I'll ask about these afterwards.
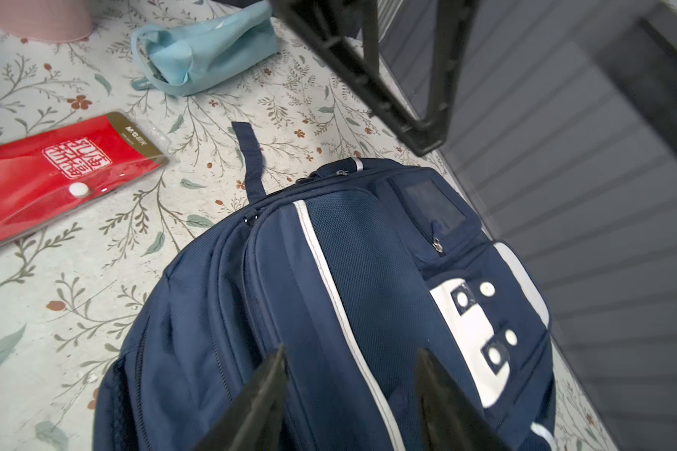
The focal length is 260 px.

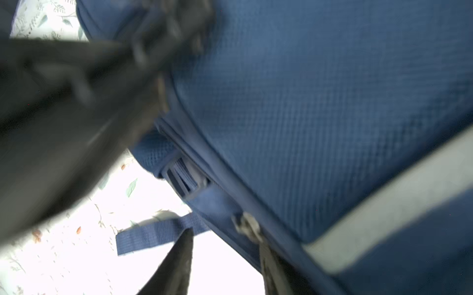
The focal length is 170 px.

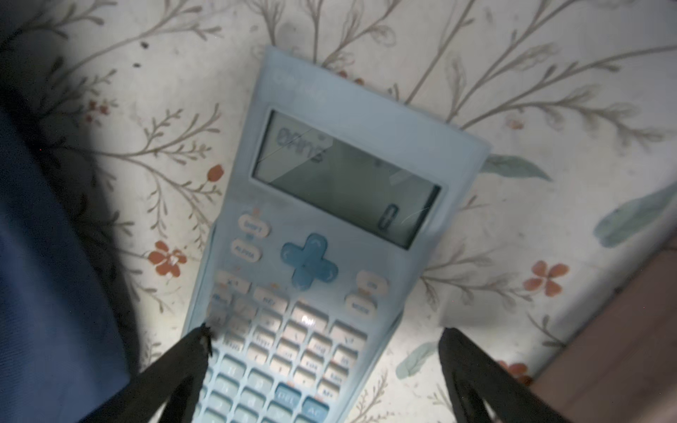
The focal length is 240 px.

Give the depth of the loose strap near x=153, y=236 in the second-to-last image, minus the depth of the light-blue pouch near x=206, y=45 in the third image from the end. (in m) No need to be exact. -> -0.12
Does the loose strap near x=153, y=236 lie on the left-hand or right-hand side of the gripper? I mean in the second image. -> left
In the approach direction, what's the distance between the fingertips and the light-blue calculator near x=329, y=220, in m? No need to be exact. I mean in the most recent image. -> 0.01
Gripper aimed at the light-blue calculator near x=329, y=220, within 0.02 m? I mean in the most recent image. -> no
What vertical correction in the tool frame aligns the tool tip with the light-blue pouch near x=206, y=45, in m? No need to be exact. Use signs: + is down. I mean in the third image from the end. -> -0.12
